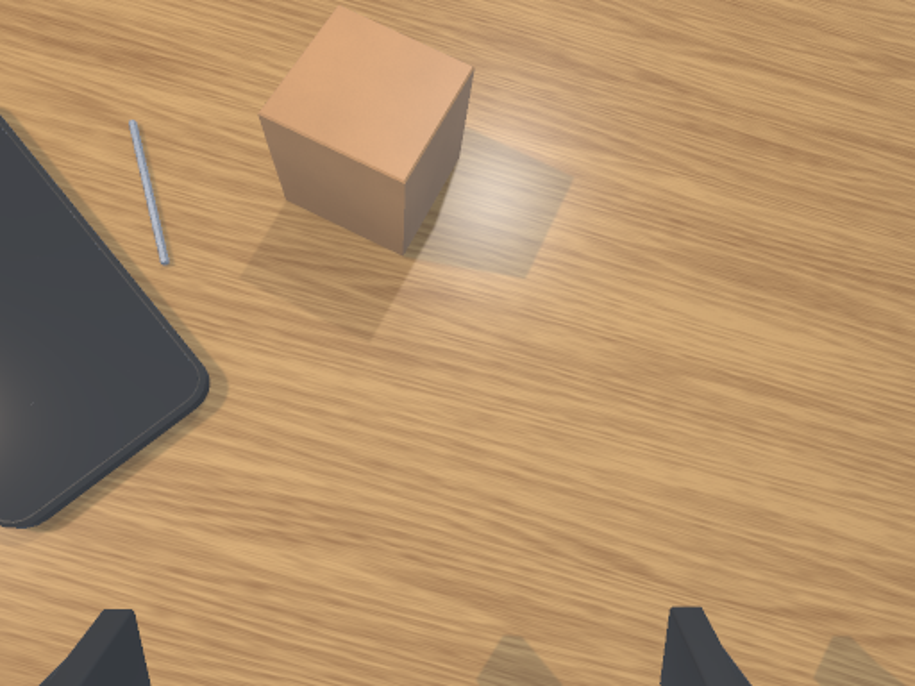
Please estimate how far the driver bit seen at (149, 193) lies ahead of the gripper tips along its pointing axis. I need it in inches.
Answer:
5.7
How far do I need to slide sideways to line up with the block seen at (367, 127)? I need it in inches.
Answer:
left 0.7
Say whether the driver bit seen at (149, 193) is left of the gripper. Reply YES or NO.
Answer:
YES
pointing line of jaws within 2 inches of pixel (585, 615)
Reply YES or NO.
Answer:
NO
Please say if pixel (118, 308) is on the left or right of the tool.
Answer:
left
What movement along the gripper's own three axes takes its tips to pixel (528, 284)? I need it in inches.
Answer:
right 1.4, then up 1.3, then forward 5.5
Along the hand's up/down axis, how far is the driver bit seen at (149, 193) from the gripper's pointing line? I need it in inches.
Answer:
up 2.6
